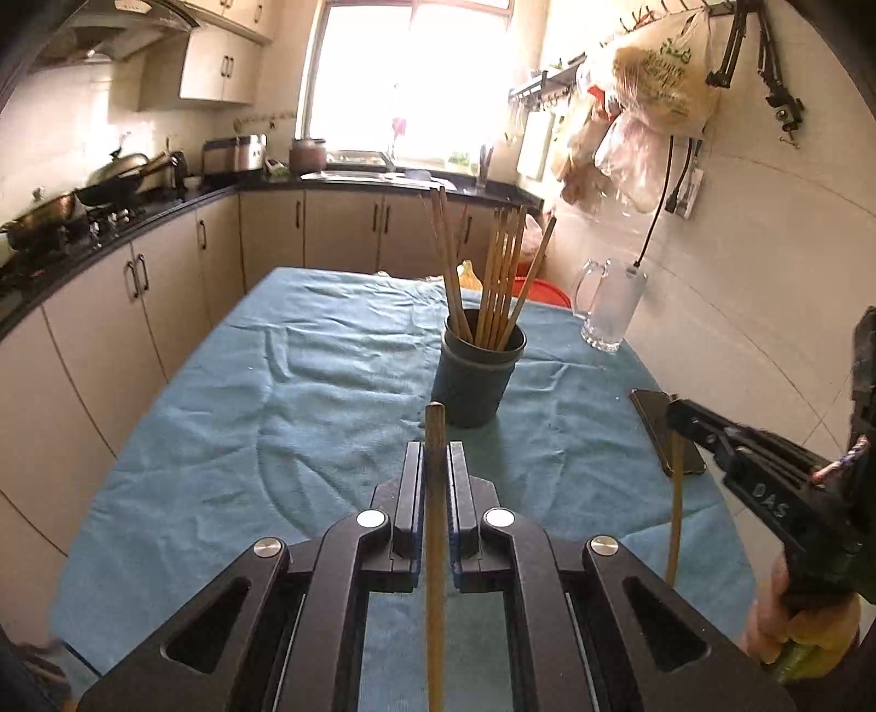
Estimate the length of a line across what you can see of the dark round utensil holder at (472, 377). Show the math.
Physical size ~ 7.1 cm
Opposite edges: (437, 366), (508, 380)
Size in pixels = sqrt((508 - 437)**2 + (380 - 366)**2) = 72 px
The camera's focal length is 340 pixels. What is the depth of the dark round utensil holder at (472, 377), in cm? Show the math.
Depth = focal length * physical size / size in pixels = 340 * 7.1 / 72 = 33.5 cm
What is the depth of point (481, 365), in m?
0.300
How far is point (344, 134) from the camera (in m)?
1.658
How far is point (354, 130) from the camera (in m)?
1.650
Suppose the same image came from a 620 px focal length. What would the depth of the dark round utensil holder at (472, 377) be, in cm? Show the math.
Depth = focal length * physical size / size in pixels = 620 * 7.1 / 72 = 61.1 cm
